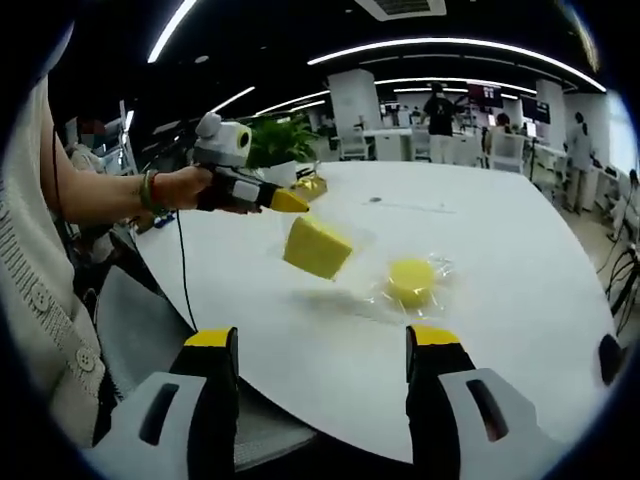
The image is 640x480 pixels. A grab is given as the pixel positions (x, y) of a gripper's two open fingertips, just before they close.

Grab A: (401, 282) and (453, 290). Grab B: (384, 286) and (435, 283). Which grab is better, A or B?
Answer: B

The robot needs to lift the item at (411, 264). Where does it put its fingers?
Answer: [[384, 282], [437, 287]]

